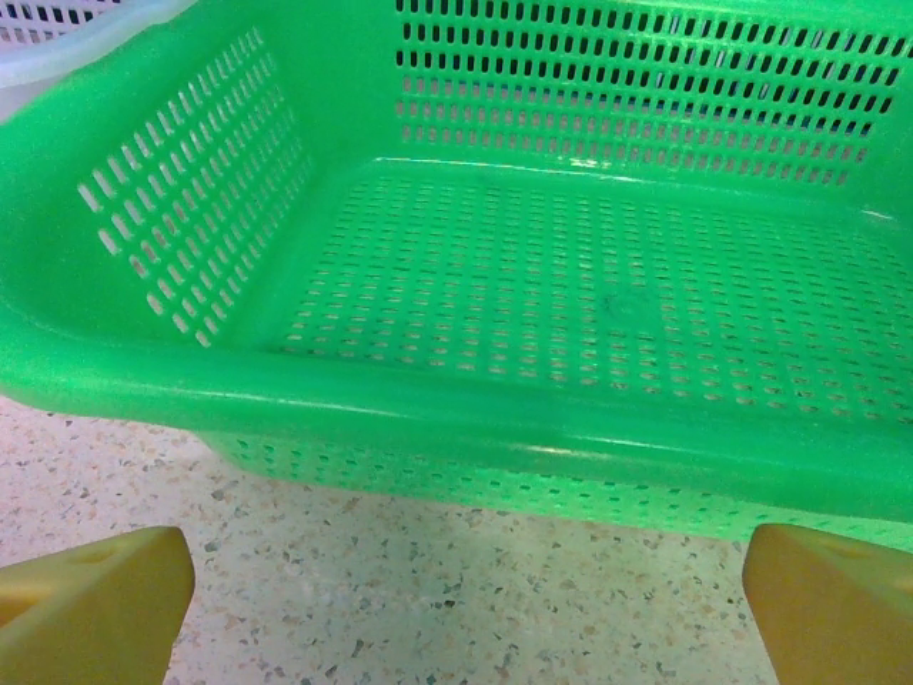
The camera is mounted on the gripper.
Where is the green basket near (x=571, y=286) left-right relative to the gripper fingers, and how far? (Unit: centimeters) Probably 4.7 centimeters right.
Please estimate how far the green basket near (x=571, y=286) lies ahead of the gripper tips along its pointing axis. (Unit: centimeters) 16.5 centimeters.
